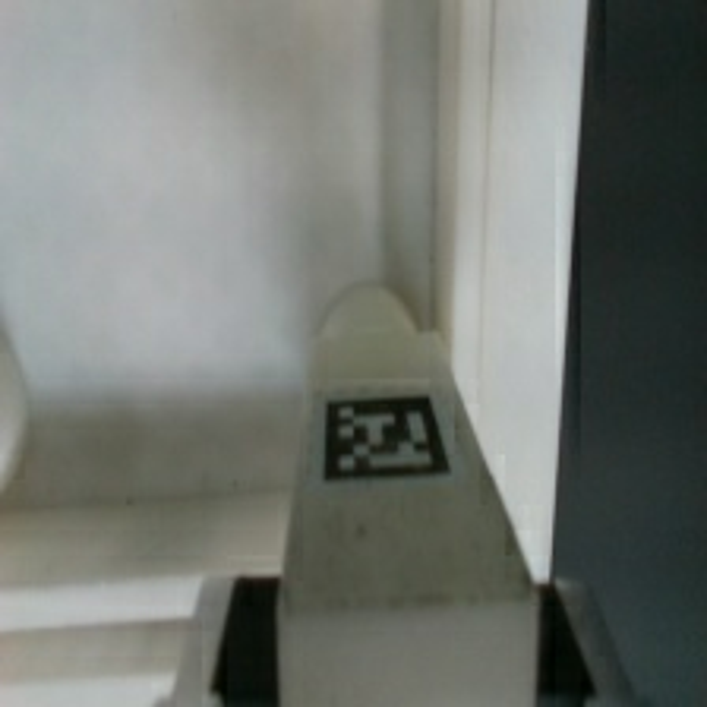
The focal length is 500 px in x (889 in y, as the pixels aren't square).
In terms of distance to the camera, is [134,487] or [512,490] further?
[134,487]

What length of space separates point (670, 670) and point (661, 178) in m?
0.098

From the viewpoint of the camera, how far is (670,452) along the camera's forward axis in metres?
0.163

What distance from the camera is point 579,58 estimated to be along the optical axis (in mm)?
113

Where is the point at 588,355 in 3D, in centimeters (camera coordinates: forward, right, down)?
(15.6, 7.1, 0.1)

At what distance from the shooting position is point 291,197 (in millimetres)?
142

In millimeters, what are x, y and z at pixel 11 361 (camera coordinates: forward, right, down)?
(144, -100, 2)

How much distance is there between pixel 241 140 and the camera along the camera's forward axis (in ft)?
0.455

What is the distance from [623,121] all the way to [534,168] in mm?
48

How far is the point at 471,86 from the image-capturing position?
113 millimetres

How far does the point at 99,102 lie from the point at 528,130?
11.1 centimetres

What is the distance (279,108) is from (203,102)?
20 mm

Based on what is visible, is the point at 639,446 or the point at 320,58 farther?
the point at 639,446

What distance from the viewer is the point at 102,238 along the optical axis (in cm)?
14.1

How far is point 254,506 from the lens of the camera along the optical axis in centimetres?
15.0

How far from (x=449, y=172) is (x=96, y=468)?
0.376ft

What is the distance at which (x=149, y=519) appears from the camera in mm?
147

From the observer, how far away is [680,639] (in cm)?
17.4

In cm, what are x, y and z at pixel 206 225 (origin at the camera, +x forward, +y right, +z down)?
(14.2, -4.3, -2.0)

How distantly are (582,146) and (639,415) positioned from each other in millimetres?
53

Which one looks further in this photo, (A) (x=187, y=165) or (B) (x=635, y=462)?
(B) (x=635, y=462)
